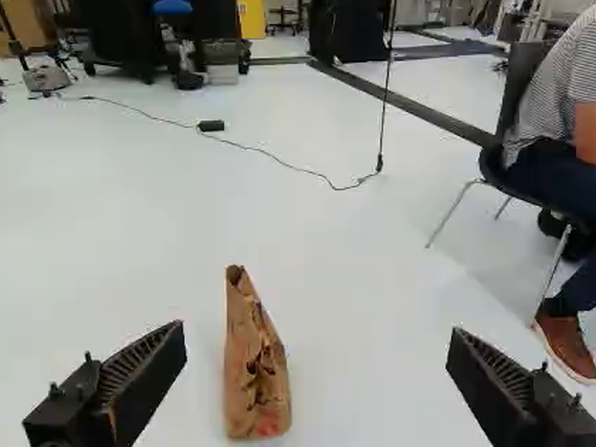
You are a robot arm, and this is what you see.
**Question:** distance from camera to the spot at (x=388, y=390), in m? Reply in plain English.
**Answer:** It's about 1.01 m away.

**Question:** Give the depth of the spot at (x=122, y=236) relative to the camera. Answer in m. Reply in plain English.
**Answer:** Maybe 1.68 m.

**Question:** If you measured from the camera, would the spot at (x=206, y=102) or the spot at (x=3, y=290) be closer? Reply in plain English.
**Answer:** The spot at (x=3, y=290) is in front.

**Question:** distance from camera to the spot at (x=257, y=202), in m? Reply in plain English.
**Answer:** About 1.91 m.

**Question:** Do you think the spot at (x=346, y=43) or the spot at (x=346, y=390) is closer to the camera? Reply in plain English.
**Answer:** The spot at (x=346, y=390), by the look of it.

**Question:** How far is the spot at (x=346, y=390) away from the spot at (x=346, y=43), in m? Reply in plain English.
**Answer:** The distance is about 4.57 m.

